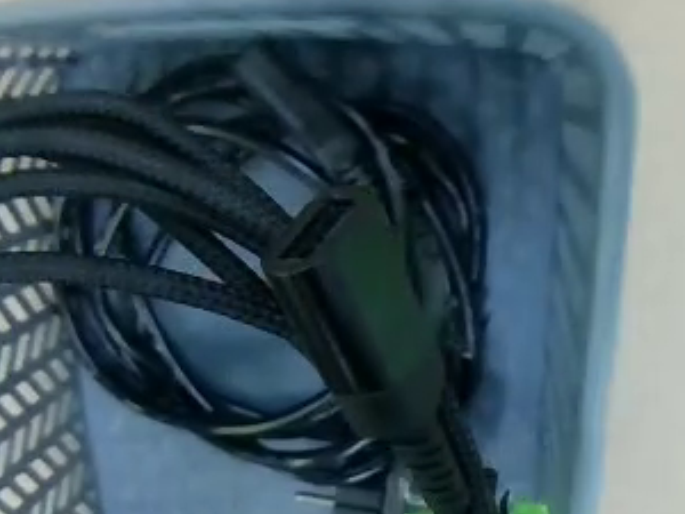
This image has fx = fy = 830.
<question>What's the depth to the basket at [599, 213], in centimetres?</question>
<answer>17.4 centimetres</answer>
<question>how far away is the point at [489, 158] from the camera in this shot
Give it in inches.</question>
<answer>11.6 inches</answer>
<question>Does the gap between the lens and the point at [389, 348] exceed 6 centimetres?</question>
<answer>Yes</answer>
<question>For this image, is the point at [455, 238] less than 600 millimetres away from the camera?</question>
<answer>Yes</answer>
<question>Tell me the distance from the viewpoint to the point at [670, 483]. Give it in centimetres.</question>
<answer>31.3 centimetres</answer>
